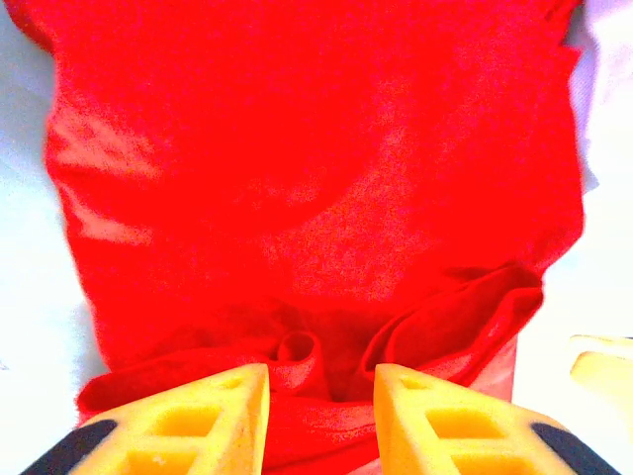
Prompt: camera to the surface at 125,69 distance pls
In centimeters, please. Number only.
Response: 12.7

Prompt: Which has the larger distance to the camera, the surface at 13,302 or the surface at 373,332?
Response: surface at 373,332

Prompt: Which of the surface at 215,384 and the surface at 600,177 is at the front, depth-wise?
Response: surface at 215,384

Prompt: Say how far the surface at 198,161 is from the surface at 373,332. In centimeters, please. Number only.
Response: 10.8

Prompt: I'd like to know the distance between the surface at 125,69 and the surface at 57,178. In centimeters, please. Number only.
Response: 4.2

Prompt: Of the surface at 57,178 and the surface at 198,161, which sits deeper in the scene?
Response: surface at 198,161

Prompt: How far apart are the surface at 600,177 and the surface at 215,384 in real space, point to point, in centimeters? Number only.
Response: 24.2

